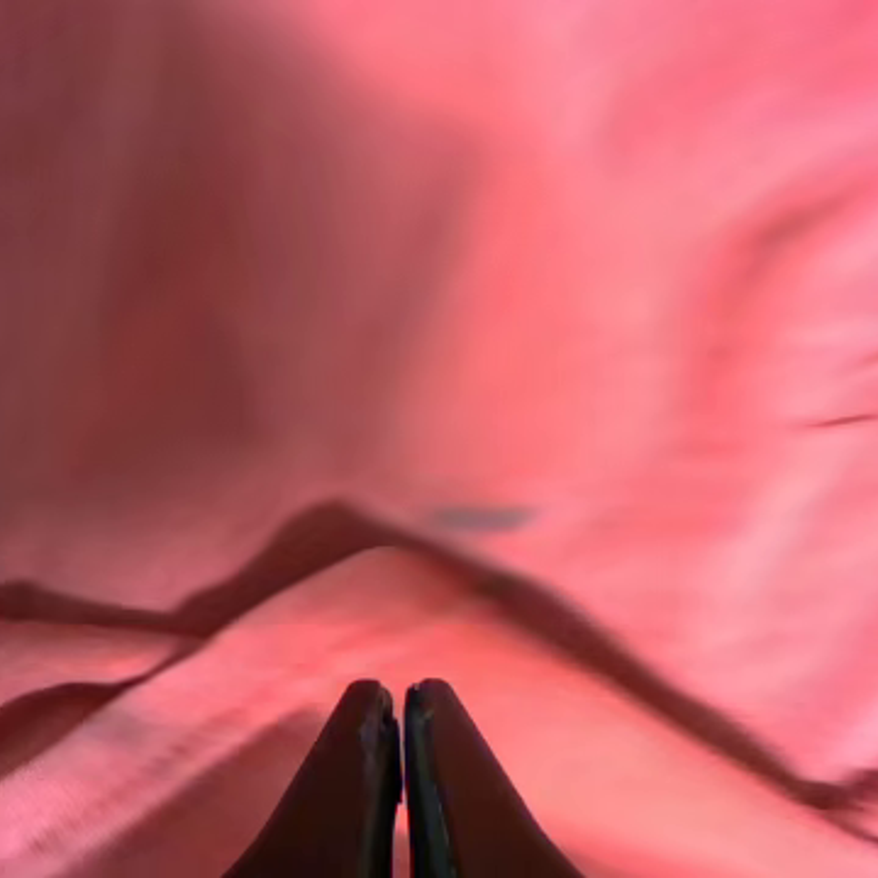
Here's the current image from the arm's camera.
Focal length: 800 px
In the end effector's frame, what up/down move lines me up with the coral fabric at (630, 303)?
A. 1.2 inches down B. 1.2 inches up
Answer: B
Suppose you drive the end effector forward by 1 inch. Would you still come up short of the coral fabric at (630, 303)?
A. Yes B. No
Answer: A
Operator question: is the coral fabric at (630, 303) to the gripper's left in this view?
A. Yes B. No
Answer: B
